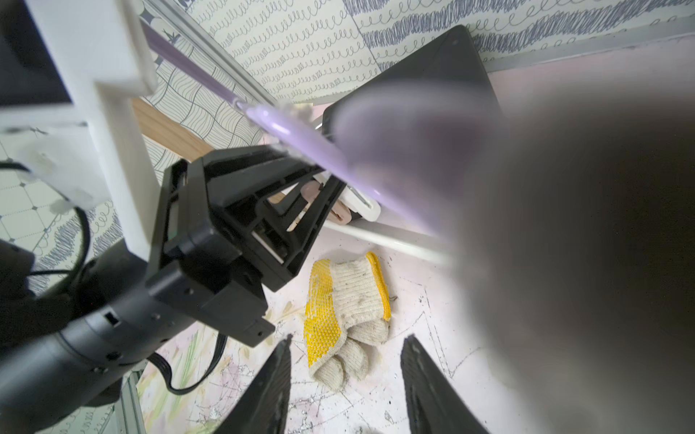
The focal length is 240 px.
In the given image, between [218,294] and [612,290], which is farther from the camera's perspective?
[612,290]

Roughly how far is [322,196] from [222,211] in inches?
2.42

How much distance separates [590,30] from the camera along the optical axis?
278 millimetres

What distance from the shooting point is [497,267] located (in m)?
0.236

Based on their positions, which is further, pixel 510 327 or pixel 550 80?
pixel 550 80

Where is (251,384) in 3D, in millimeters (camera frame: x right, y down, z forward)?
(-27, 47, 71)

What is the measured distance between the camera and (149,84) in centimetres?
8.7

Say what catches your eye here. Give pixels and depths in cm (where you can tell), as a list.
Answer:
- yellow-dotted palm (338, 312): 29.3 cm
- small clip (340, 210)

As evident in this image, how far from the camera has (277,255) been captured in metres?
0.135

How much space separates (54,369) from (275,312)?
28.9 centimetres

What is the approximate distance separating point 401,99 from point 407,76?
35 millimetres

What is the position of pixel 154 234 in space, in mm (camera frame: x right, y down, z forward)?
(-85, 9, 109)

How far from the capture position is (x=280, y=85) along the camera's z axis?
631mm

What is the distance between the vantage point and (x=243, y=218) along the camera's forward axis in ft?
0.382

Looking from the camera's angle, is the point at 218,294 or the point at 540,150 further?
the point at 540,150

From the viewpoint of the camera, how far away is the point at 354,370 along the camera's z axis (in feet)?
0.882

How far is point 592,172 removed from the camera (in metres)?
0.222

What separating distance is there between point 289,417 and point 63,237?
21.00 inches
